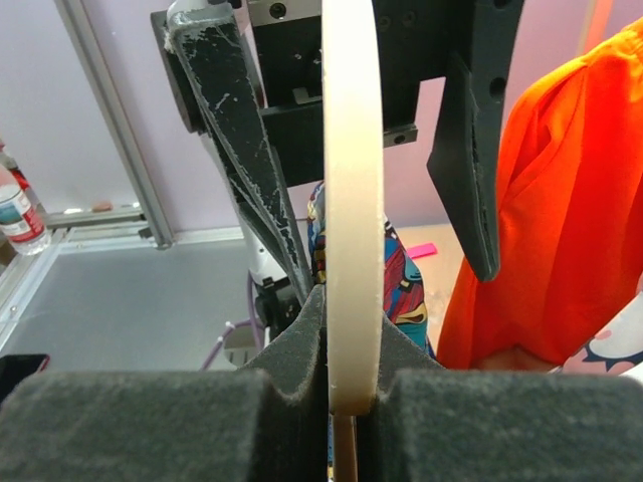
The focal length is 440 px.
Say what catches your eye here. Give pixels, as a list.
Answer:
- hanger [353, 181]

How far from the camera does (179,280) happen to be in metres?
0.794

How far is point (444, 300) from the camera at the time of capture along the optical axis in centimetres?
70.2

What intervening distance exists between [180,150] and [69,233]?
35.1cm

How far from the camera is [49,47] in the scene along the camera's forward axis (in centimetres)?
80.0

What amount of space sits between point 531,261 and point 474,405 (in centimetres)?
40.4

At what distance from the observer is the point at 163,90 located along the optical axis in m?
0.705

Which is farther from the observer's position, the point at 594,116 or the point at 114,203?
the point at 114,203

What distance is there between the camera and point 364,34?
0.231 ft

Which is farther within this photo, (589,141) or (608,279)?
(608,279)

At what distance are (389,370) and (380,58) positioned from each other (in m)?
0.139

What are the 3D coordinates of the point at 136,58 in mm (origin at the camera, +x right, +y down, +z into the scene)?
(-277, -273, 672)

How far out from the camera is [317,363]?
0.082 metres

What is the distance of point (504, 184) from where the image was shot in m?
0.350

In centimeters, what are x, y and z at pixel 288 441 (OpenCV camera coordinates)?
(-0.3, 2.2, 4.7)

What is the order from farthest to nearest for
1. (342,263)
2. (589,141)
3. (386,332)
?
(589,141), (386,332), (342,263)

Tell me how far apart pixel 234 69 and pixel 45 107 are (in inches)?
36.04

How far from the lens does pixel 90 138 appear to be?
922mm
